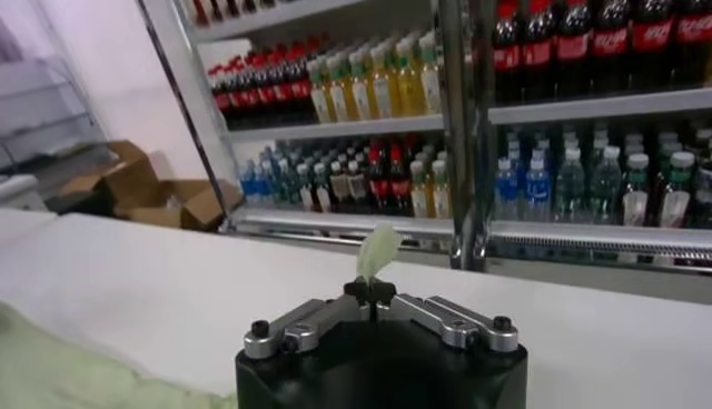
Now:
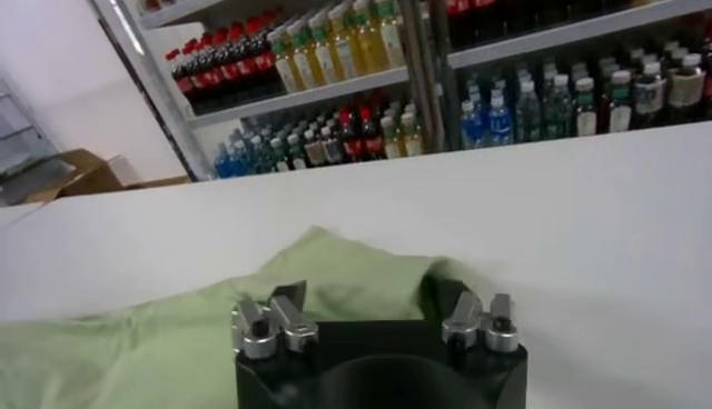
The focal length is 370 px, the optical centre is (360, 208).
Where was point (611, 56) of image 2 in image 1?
[673, 131]
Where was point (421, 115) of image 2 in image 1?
[452, 166]
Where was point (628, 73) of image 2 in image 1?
[691, 156]
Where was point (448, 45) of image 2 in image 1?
[491, 99]
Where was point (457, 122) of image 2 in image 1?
[491, 179]
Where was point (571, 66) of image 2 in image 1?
[625, 136]
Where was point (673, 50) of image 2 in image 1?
out of view
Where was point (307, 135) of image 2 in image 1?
[334, 166]
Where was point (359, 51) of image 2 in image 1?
[397, 92]
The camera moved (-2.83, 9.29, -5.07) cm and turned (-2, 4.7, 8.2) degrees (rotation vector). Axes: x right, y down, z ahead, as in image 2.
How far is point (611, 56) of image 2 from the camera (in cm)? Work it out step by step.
Match in image 1: (673, 131)
Lens distortion: small
Corrected for the turn = (673, 131) rotated by (2, -4.7, -8.2) degrees = (613, 83)
Disparity in y = 83 − 56 = 27 px
Pixels from centre = 83 − 208 = -125 px
Depth = (focal length × move down − pixels from centre × move ahead) / disparity = (370 × 9.29 − (-125) × (-5.07)) / 27 = (3437.3 − 633.75) / 27 = 2803.55 / 27 = 103.8 cm
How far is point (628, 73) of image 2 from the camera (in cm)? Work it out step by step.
Match in image 1: (691, 156)
Lens distortion: small
Corrected for the turn = (691, 156) rotated by (2, -4.7, -8.2) degrees = (631, 105)
Disparity in y = 105 − 73 = 32 px
Pixels from centre = 105 − 208 = -103 px
Depth = (focal length × move down − pixels from centre × move ahead) / disparity = (370 × 9.29 − (-103) × (-5.07)) / 32 = (3437.3 − 522.21) / 32 = 2915.09 / 32 = 91.1 cm
